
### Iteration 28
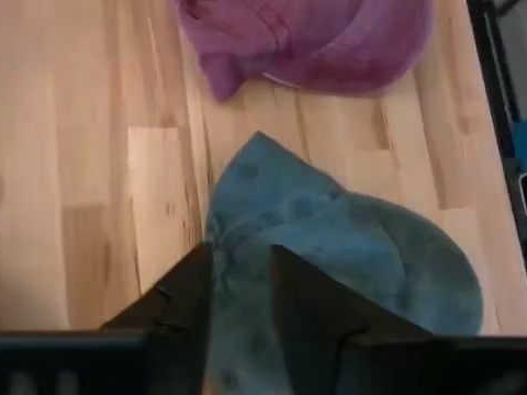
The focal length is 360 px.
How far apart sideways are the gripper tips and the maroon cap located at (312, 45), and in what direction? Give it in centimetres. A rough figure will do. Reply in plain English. The left/right gap between the gripper fingers and the maroon cap located at (312, 45) measures 6 cm right.

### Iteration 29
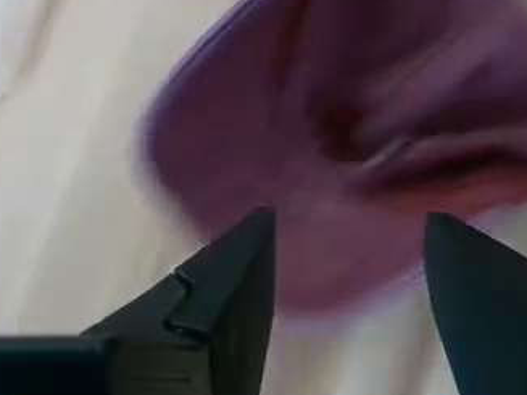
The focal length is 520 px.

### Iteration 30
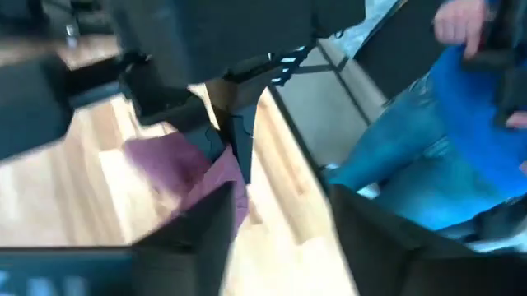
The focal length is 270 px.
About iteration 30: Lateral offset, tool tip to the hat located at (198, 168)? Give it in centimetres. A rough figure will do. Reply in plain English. Relative to the jaws, the side-to-side position of the hat located at (198, 168) is 5 cm left.
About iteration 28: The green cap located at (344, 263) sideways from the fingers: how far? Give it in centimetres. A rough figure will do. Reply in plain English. Compared with the fingertips, the green cap located at (344, 263) sits off to the side by 7 cm right.
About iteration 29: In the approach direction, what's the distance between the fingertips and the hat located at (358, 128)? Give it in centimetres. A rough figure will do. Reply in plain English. The hat located at (358, 128) lies ahead of the gripper tips, along the gripper axis, by 18 cm.
